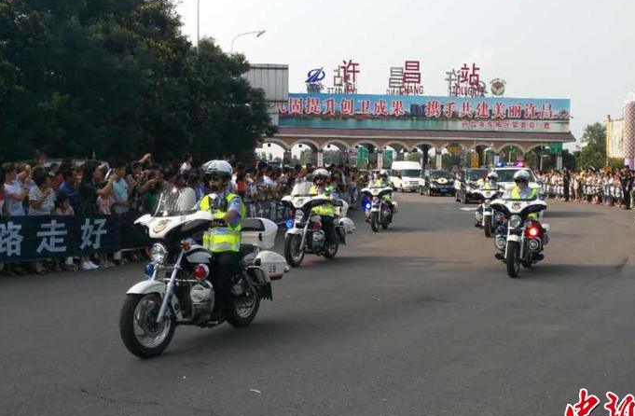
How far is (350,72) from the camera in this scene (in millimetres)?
75798

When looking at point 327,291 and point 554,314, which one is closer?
point 554,314

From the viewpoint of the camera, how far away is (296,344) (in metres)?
8.31

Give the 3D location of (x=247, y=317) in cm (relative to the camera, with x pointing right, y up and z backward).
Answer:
(-73, -114, -911)

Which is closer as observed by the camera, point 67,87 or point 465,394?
point 465,394

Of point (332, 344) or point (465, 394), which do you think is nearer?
point (465, 394)

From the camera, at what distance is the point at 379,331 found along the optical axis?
8.94m

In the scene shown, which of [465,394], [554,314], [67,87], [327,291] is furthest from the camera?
[67,87]

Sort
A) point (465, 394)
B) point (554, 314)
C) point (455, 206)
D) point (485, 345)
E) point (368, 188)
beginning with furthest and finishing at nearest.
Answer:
point (455, 206) > point (368, 188) > point (554, 314) > point (485, 345) > point (465, 394)

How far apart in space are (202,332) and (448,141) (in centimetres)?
7003

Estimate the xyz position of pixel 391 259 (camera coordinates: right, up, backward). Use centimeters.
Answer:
(135, -95, -1604)

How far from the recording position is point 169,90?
34956mm

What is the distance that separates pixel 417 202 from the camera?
41.6 metres

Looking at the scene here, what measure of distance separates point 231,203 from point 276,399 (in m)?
2.61

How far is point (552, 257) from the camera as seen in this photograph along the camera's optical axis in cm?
1652

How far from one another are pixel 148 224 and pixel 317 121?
6689 centimetres

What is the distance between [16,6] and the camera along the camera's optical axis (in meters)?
25.5

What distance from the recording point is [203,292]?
7.98 meters

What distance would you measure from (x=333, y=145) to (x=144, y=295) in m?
69.8

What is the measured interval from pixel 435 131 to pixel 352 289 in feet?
215

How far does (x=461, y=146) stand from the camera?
78.6 metres

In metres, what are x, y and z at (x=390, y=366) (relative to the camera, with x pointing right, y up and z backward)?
(0.61, -1.33, -7.39)

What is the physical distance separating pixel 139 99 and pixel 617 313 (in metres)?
24.0
